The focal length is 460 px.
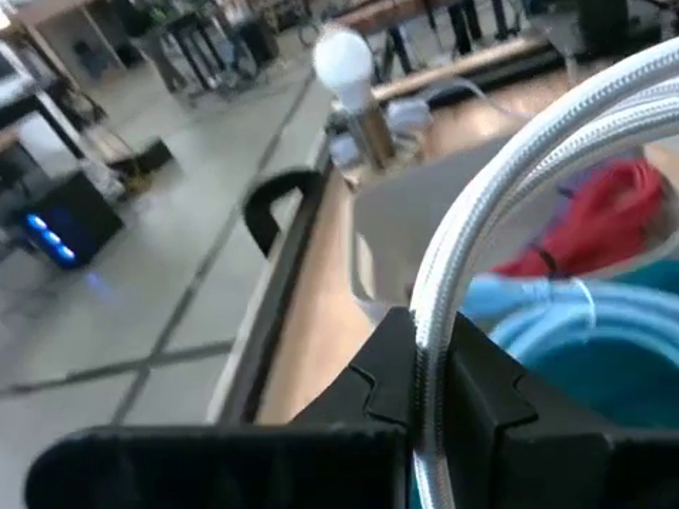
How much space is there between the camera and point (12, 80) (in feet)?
11.59

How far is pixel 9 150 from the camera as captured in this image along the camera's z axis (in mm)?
3325

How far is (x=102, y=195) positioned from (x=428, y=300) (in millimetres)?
3845

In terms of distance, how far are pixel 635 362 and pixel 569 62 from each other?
465mm

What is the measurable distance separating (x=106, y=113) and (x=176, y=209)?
2.17 metres

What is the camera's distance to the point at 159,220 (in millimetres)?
3393

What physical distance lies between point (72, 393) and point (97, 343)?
31.2 cm

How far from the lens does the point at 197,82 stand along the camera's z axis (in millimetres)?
5409

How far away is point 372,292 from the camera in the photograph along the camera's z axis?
29.5 cm

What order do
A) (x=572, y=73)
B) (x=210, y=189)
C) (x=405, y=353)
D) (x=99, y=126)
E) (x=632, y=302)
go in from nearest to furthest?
(x=405, y=353), (x=632, y=302), (x=572, y=73), (x=210, y=189), (x=99, y=126)

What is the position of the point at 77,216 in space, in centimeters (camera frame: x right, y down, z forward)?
(-173.9, -25.3, 328.6)

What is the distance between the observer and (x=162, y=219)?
3.39m

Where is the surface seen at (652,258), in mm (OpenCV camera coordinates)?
(146, 2, 200)

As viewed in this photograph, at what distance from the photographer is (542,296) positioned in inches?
7.36

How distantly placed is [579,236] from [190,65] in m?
5.74

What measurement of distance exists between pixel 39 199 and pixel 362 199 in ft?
10.99

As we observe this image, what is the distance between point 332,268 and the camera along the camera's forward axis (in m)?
0.42

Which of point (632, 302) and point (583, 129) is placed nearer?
point (583, 129)

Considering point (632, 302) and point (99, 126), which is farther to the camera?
point (99, 126)

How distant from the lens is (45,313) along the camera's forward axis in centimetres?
294.6

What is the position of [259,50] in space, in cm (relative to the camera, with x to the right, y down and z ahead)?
(-88.8, -230.5, 536.1)

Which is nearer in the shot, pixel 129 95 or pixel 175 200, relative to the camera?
pixel 175 200

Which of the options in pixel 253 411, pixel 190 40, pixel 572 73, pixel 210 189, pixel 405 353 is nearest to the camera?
pixel 405 353
